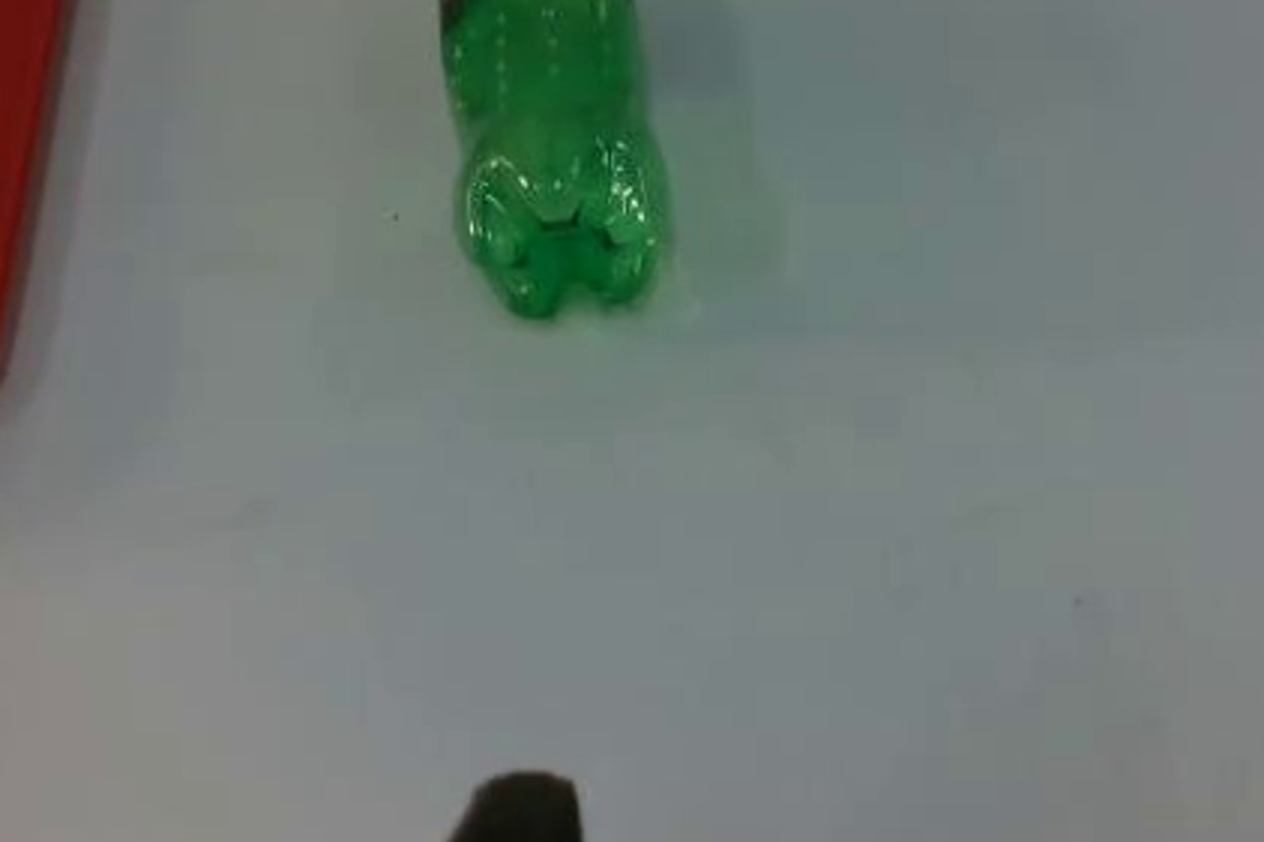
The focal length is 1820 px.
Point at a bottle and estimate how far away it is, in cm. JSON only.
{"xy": [564, 184], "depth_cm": 50.7}
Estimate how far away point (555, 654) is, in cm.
46.1
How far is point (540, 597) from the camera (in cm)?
47.3
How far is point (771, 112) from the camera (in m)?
0.59
